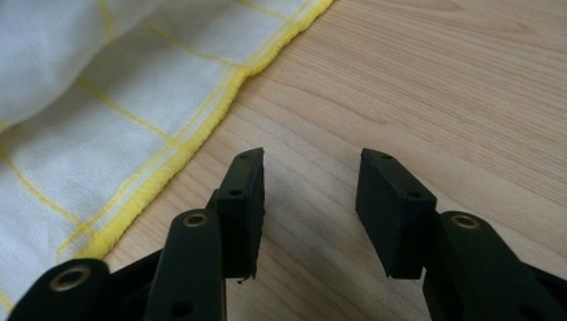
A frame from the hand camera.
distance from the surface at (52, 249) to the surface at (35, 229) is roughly 1.3 cm
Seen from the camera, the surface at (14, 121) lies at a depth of 13.4 cm.
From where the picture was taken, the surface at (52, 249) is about 10.5 cm away.
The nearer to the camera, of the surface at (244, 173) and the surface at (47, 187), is the surface at (244, 173).
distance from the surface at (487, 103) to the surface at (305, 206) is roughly 9.5 cm
